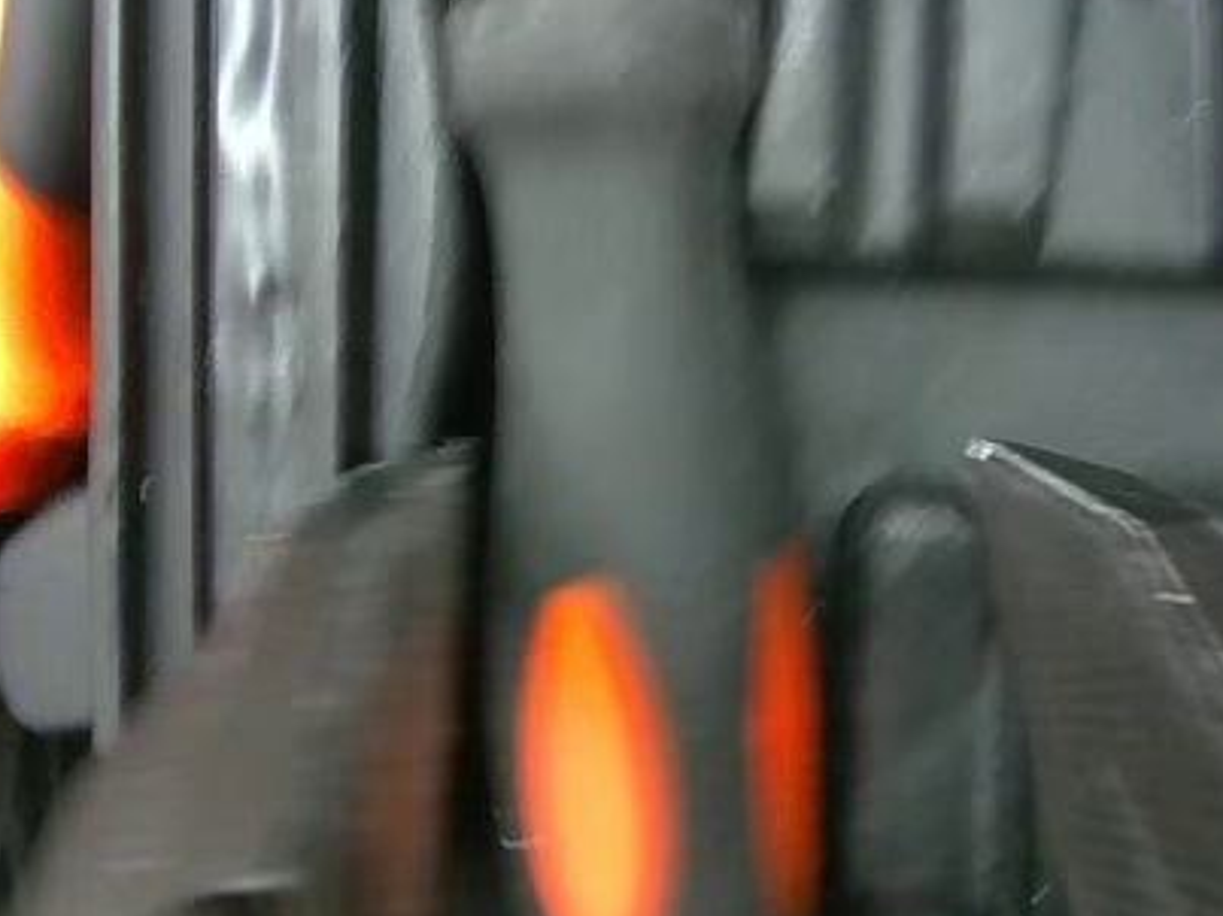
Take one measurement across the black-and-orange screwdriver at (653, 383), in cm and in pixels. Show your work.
Real size ≈ 1.9 cm
Endpoints: (500, 393), (763, 376)
Apparent size = √((763 − 500)² + (393 − 376)²) = 264 px
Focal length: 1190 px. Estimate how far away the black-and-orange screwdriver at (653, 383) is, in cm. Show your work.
Depth = focal length × real size ÷ apparent size = 1190 × 1.9 ÷ 264 = 8.6 cm
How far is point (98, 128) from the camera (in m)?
0.098
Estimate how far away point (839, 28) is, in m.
0.095
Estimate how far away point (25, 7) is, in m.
0.101
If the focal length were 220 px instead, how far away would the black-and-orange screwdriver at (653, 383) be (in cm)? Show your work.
Depth = focal length × real size ÷ apparent size = 220 × 1.9 ÷ 264 = 1.6 cm
